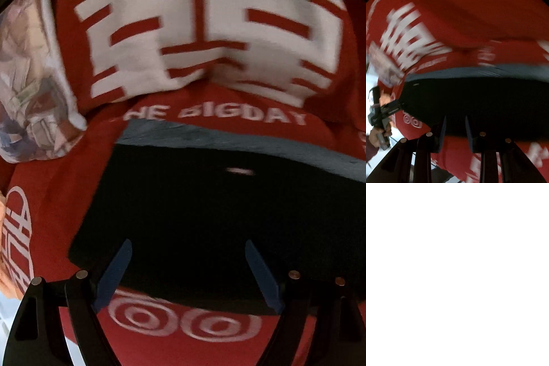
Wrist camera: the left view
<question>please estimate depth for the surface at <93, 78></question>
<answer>about 6.8 inches</answer>
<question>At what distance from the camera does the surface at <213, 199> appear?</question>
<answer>about 6.1 inches</answer>
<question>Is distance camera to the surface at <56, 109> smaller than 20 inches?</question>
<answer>yes</answer>
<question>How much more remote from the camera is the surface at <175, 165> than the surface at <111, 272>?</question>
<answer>about 3.5 inches</answer>
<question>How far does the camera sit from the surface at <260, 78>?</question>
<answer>about 6.6 inches</answer>
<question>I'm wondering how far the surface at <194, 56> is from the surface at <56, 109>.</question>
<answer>about 7.9 inches</answer>
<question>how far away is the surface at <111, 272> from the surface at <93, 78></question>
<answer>about 8.6 inches</answer>
